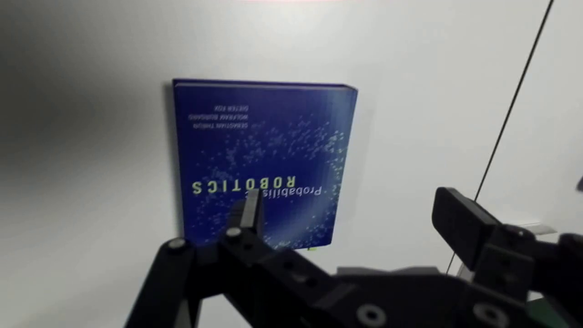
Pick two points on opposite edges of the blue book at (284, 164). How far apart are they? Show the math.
Physical span: about 20.5 cm
Endpoints: (179, 161), (343, 167)
Span in pixels = sqrt((343 - 179)^2 + (167 - 161)^2) = 164 px
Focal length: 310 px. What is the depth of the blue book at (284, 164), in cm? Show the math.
Depth = focal length * physical span / span in pixels = 310 * 20.5 / 164 = 38.8 cm
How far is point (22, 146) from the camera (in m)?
0.327
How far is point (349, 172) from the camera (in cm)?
46.7
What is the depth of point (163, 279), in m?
0.091
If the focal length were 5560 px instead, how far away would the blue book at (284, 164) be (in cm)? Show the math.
Depth = focal length * physical span / span in pixels = 5560 * 20.5 / 164 = 695.0 cm
